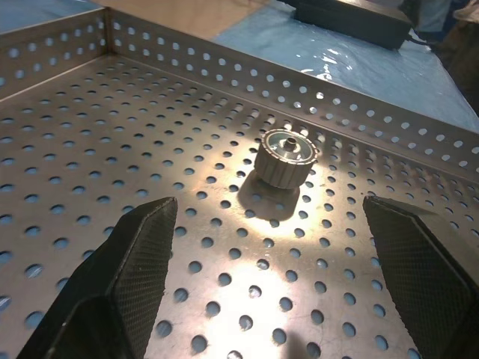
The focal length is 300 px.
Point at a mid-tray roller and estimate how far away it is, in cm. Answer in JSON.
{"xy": [284, 157], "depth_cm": 17.6}
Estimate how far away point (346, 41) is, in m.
0.51
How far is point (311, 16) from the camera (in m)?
0.54
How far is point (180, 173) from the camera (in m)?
0.19
